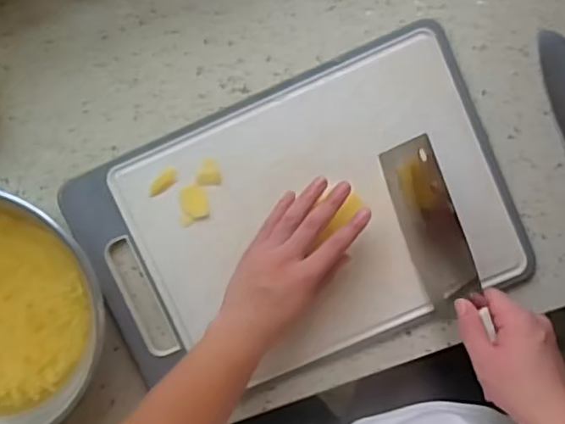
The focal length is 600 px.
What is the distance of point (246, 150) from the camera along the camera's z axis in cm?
62.3

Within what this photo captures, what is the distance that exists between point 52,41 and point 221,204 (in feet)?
0.793

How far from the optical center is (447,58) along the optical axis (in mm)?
606

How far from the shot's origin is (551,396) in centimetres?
49.5

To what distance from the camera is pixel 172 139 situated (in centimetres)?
63.1

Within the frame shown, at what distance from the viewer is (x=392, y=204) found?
62.2cm

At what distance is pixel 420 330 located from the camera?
2.122 feet

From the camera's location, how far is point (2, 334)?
1.978ft

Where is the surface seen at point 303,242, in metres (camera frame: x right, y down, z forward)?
(0.020, 0.029, 0.565)

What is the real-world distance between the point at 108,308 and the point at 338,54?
0.357 m

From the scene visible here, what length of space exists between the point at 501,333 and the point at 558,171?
0.658ft

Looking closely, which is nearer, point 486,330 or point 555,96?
point 486,330

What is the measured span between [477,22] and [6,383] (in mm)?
601

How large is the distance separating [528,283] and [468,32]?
0.268m

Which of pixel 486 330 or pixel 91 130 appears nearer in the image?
pixel 486 330

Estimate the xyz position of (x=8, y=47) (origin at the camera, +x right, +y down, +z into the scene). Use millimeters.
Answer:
(-286, -171, 629)

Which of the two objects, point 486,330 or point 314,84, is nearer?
point 486,330

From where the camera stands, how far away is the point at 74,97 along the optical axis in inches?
24.86

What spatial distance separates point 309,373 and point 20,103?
0.423 m

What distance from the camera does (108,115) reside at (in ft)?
2.085

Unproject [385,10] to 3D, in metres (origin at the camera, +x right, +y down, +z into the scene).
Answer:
(0.105, -0.204, 0.614)
